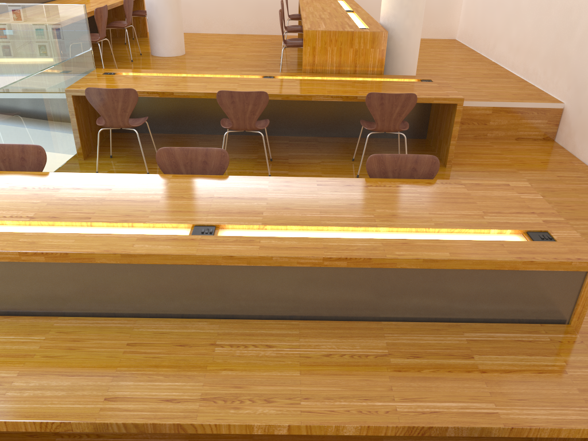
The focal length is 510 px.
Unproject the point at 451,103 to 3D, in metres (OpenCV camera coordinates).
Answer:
(1.27, -0.94, 4.10)

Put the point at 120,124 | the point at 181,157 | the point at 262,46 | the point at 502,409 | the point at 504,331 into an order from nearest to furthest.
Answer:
1. the point at 502,409
2. the point at 504,331
3. the point at 181,157
4. the point at 120,124
5. the point at 262,46

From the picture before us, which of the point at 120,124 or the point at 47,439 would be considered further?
the point at 120,124

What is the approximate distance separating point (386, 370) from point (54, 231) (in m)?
1.46

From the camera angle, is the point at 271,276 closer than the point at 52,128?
Yes

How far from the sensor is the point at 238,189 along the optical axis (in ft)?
8.12

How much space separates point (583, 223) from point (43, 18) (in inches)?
183

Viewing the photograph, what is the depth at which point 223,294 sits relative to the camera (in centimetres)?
206

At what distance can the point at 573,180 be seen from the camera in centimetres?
420

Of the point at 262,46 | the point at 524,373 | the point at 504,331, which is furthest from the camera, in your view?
the point at 262,46

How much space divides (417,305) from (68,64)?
141 inches

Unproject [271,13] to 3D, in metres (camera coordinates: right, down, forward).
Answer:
(-0.34, -3.21, 7.90)

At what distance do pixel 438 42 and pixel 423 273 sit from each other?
6.67m

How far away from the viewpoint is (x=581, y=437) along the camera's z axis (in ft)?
5.53

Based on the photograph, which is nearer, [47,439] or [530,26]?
[47,439]

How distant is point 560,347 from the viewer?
2001 millimetres

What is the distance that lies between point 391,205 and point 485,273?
0.54 metres

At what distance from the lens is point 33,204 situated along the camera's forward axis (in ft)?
7.50

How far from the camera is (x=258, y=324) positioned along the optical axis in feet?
6.82

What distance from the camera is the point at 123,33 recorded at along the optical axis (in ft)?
24.7

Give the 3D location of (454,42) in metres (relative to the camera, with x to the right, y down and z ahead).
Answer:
(2.46, -2.72, 7.80)

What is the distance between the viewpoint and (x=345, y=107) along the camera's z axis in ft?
15.9

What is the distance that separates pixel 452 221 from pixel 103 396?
1.56 m
